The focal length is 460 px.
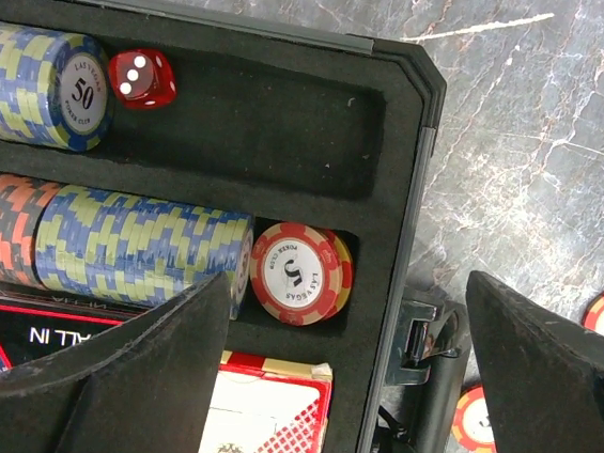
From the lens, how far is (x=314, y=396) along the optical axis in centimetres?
16.9

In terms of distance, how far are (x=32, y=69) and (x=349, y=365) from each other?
0.476 ft

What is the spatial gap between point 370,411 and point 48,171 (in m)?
0.148

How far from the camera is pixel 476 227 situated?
218mm

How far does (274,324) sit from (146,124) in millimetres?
93

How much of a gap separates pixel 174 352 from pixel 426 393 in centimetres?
14.8

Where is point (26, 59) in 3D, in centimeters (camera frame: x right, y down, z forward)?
(-8.5, -5.2, 15.3)

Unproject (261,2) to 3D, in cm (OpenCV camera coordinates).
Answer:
(-1.8, -10.0, 20.8)

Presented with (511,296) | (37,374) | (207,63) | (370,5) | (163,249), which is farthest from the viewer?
(370,5)

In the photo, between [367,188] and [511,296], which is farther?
[367,188]

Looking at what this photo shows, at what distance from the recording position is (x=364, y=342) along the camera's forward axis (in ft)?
0.566

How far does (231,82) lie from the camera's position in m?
0.184

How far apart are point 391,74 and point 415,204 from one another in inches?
1.81

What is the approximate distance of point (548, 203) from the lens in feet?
0.697

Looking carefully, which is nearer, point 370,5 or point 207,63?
point 207,63

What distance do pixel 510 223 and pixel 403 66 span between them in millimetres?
106

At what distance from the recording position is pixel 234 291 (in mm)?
163

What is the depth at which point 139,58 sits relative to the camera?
0.169m

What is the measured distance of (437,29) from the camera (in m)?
0.203

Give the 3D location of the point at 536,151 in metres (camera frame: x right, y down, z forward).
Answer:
(0.112, -0.036, 0.209)

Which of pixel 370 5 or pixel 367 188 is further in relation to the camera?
pixel 370 5

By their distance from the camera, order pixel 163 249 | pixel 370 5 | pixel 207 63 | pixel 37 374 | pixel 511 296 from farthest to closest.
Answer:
pixel 370 5 > pixel 207 63 > pixel 163 249 > pixel 511 296 > pixel 37 374

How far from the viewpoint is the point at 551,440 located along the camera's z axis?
3.25 inches
